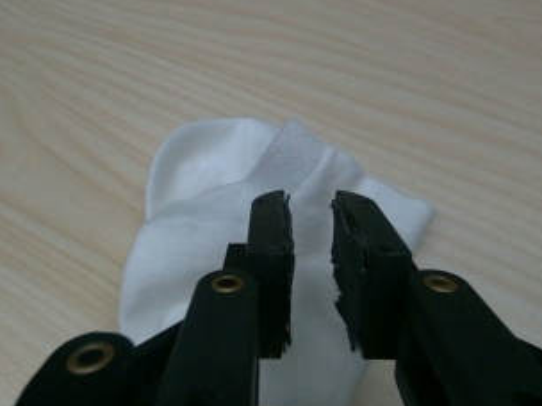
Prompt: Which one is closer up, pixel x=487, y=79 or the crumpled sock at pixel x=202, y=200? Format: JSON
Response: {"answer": "crumpled sock at pixel x=202, y=200"}

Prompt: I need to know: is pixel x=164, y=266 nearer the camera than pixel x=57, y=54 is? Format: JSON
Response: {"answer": true}

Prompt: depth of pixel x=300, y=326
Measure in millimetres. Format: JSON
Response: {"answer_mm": 101}

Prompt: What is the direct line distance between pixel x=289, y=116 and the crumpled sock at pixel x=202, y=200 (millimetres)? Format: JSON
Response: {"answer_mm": 65}

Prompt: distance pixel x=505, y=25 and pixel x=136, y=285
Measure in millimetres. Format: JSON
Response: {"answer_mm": 217}

